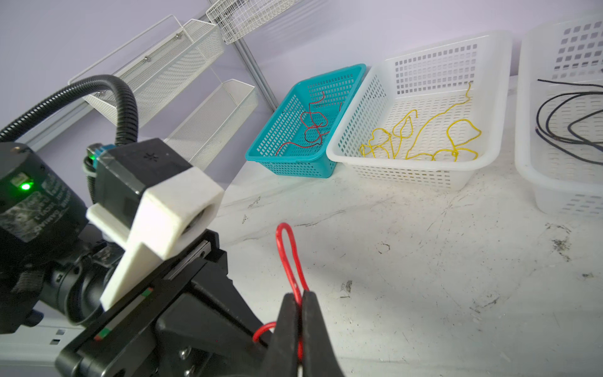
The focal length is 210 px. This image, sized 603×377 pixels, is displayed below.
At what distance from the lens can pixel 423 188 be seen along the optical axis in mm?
401

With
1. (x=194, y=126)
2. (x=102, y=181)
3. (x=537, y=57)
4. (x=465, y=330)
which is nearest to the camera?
(x=102, y=181)

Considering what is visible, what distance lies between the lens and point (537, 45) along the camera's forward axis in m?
0.373

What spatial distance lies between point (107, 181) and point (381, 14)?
0.640 metres

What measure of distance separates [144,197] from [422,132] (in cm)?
52.9

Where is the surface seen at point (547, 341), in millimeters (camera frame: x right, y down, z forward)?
(270, 161, 230)

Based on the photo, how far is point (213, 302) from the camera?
0.435ft

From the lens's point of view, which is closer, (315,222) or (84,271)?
(84,271)

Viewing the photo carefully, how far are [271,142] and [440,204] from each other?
0.460 metres

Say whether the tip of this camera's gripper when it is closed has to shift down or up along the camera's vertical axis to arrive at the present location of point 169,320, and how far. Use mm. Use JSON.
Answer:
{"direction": "down", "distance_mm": 20}

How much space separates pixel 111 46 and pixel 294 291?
0.717m

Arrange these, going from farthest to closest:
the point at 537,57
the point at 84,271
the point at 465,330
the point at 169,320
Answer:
the point at 537,57
the point at 465,330
the point at 84,271
the point at 169,320

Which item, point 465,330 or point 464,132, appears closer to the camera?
point 465,330

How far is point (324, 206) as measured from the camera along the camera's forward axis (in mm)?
485

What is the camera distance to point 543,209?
0.291 m

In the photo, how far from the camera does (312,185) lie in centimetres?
54.5

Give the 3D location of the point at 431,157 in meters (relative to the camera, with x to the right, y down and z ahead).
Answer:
(0.267, -0.046, 0.424)

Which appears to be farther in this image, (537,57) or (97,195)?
(537,57)

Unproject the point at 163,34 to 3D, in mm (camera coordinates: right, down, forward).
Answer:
(-376, -387, 592)

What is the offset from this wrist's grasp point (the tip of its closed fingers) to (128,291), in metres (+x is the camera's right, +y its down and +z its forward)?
(-0.097, 0.009, 0.028)

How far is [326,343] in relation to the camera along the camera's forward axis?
0.065m

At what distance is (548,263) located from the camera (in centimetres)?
26.4

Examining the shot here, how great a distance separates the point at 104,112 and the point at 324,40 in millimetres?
591

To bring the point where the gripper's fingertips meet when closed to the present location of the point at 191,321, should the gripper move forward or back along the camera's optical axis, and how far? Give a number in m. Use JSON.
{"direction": "forward", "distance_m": 0.024}

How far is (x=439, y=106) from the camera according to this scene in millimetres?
502

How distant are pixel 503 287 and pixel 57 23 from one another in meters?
0.910

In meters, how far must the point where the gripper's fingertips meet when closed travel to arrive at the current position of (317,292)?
0.312
